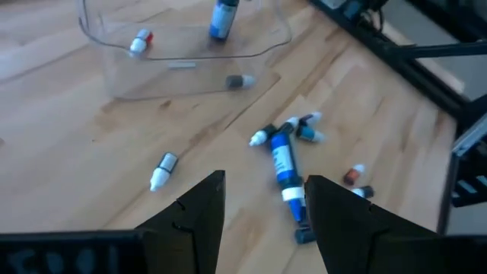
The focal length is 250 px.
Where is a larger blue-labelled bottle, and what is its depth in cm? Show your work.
Location: (224, 23)
Endpoints: (212, 16), (233, 21)
Span in pixels = √((233 − 212)² + (21 − 16)²) = 22 px
Physical span ≈ 3.5 cm
Distance from the camera = focal length × physical span / span in pixels = 250 × 3.5 / 22 = 39.8 cm
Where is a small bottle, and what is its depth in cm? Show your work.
Location: (163, 171)
Endpoints: (150, 190), (173, 154)
Span in pixels = √((173 − 150)² + (190 − 154)²) = 43 px
Physical span ≈ 4.8 cm
Distance from the camera = focal length × physical span / span in pixels = 250 × 4.8 / 43 = 27.9 cm
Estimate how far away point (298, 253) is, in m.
0.31
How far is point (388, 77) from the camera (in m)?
0.57
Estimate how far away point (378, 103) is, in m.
0.51
